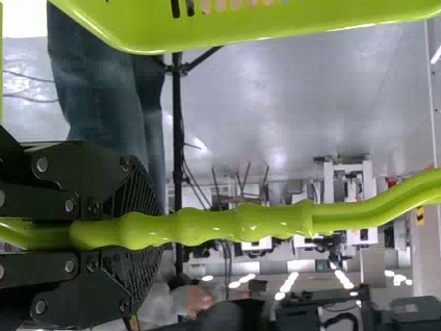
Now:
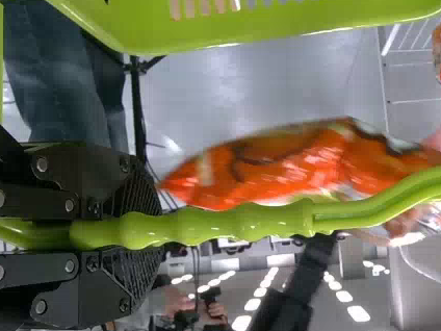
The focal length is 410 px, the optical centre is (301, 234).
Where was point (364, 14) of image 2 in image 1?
moved
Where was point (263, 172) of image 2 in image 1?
moved
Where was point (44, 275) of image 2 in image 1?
on the gripper
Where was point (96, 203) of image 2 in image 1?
on the gripper
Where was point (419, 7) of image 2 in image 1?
moved
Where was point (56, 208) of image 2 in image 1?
on the gripper
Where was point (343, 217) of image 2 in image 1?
moved
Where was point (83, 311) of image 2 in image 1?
on the gripper
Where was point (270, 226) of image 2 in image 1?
moved
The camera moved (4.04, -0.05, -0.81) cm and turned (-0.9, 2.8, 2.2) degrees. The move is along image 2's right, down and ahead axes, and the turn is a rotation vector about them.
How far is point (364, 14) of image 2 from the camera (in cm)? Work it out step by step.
In image 1: it moved, so can't triangulate
Depth by eye ~ 32.4 cm
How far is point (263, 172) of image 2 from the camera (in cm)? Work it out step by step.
In image 1: it moved, so can't triangulate
Depth by eye ~ 26.0 cm
